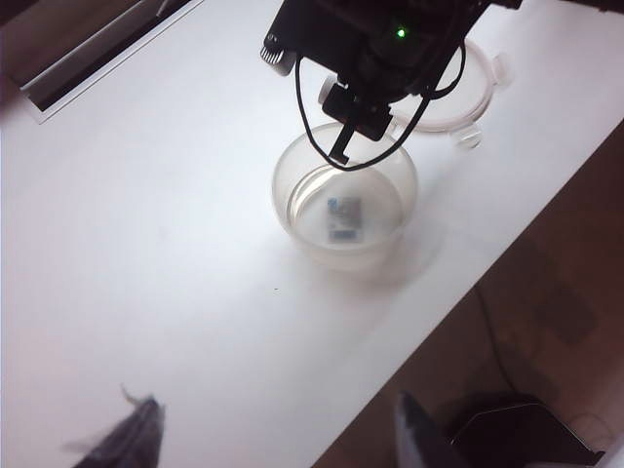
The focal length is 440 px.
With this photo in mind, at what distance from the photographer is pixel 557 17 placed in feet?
2.01

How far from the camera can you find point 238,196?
1.784 feet

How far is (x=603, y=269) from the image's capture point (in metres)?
1.26

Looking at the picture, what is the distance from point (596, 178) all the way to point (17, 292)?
4.852ft

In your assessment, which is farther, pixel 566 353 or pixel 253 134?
pixel 566 353

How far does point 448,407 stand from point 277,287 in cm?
84.5

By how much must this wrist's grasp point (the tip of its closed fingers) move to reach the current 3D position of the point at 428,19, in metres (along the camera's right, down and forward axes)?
(0.071, -0.161, 0.159)

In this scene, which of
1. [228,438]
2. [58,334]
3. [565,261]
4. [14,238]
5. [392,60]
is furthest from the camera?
[565,261]

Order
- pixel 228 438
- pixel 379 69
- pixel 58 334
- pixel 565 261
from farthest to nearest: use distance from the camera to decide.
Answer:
pixel 565 261
pixel 58 334
pixel 228 438
pixel 379 69

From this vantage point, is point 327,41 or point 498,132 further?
point 498,132

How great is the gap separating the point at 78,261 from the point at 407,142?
0.42m

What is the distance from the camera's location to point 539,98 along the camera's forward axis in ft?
1.87

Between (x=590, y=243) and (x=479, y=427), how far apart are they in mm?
644

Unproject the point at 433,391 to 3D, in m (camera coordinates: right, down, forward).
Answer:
(0.296, 0.410, 1.165)

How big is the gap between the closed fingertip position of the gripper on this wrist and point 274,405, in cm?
39.3

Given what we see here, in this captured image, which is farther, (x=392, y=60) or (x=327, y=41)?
(x=327, y=41)

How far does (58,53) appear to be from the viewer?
63.3cm

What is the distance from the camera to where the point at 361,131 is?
1.261 ft

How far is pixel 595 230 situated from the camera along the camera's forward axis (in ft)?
4.28

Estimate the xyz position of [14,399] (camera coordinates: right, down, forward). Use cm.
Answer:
(-32.9, 17.6, 47.5)

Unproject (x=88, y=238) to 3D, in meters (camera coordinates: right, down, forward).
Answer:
(-0.279, 0.004, 0.534)

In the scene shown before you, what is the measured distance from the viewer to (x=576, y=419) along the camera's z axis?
3.720ft

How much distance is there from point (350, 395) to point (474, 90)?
1.345 ft

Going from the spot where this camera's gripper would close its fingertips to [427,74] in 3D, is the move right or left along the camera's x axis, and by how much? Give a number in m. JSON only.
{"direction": "right", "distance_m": 0.084}

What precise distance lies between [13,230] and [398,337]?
1.567 ft

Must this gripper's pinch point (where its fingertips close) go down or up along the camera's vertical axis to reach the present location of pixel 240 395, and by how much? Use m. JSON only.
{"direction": "down", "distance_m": 0.130}

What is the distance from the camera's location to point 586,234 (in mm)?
1300
